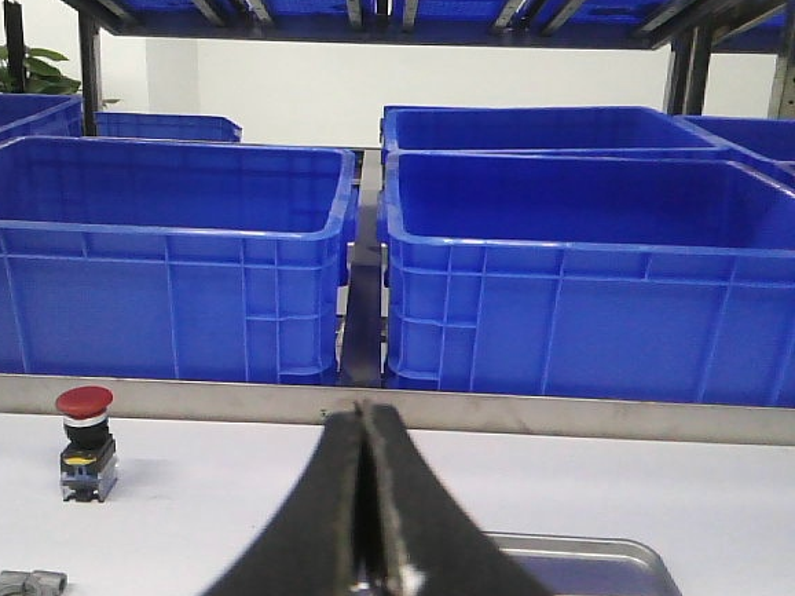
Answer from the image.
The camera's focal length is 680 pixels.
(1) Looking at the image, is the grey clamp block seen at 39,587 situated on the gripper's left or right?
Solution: Left.
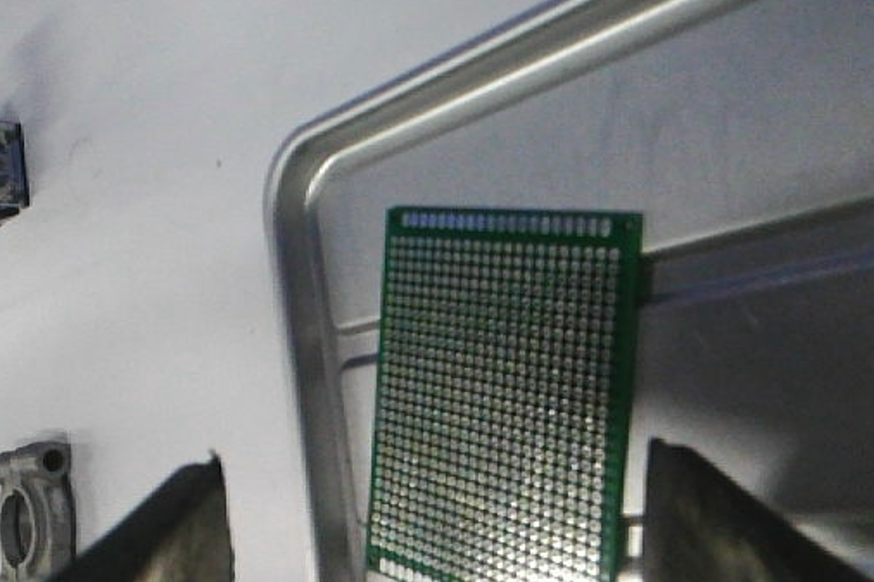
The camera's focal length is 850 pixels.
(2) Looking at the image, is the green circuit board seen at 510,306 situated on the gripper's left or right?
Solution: Right.
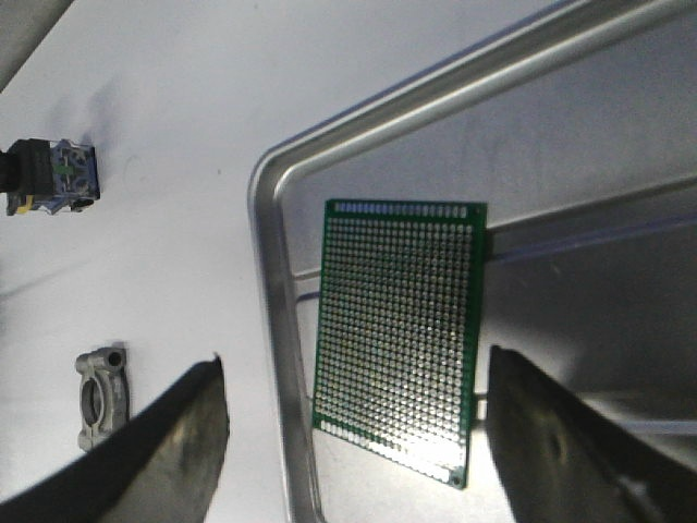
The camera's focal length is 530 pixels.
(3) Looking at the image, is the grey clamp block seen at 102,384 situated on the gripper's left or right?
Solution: Left.
